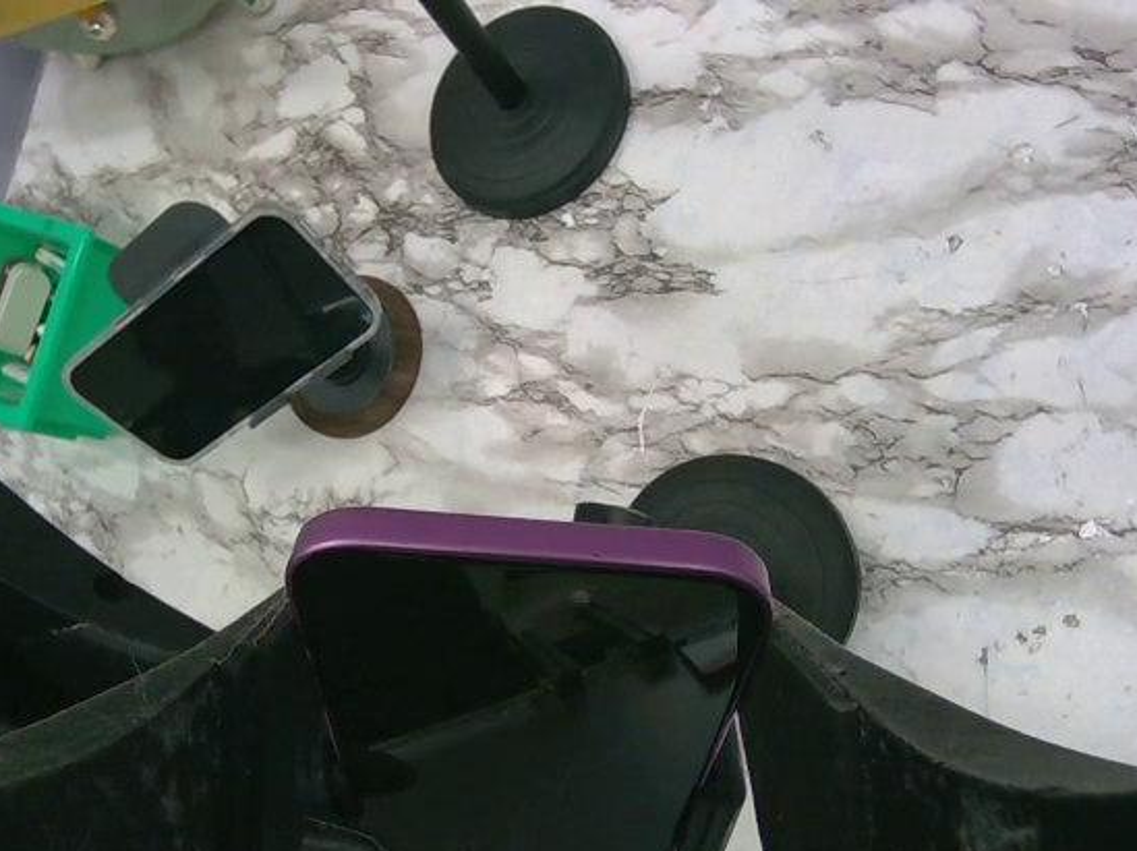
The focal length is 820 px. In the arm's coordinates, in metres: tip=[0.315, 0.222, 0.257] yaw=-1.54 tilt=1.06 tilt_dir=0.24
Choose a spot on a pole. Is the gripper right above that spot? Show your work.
Pole: at (467, 42)
Going straight down, the gripper lands at: (531, 609)
Gap right in the image ≈ -0.100 m
Gap up in the image ≈ 0.263 m
Image right, in the arm's axes = (cos(yaw), sin(yaw)) = (cos(-1.54), sin(-1.54)) = (0.031, -1.000)
Image up, in the arm's axes = (-sin(yaw), cos(yaw)) = (1.000, 0.031)
Move = gap right * image right + gap up * image up = -0.100 * (0.031, -1.000) + 0.263 * (1.000, 0.031) = (0.260, 0.108) m
Goal = tip + move = (0.315, 0.222) + (0.260, 0.108) = (0.575, 0.330) m
Length of the move = sqrt(0.260^2 + 0.108^2) = 0.282 m
Lined up (within 0.02 m)? 0.282 >= 0.02, so no
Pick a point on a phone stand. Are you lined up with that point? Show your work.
Phone stand: at (531, 104)
Going straight down, the gripper lands at: (531, 609)
Gap right in the image ≈ -0.091 m
Gap up in the image ≈ 0.262 m
Image right, in the arm's axes = (cos(yaw), sin(yaw)) = (cos(-1.54), sin(-1.54)) = (0.031, -1.000)
Image up, in the arm's axes = (-sin(yaw), cos(yaw)) = (1.000, 0.031)
Move = gap right * image right + gap up * image up = -0.091 * (0.031, -1.000) + 0.262 * (1.000, 0.031) = (0.259, 0.099) m
Goal = tip + move = (0.315, 0.222) + (0.259, 0.099) = (0.574, 0.321) m
Length of the move = sqrt(0.259^2 + 0.099^2) = 0.277 m
Lined up (within 0.02 m)? 0.277 >= 0.02, so no
